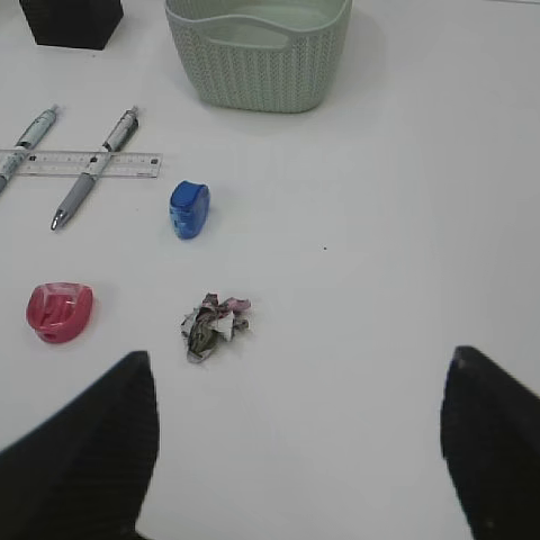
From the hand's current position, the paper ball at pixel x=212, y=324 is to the left.
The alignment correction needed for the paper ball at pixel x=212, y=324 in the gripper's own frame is 5.2 centimetres left and 11.8 centimetres down.
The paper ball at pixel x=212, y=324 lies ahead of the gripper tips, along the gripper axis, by 20.5 centimetres.
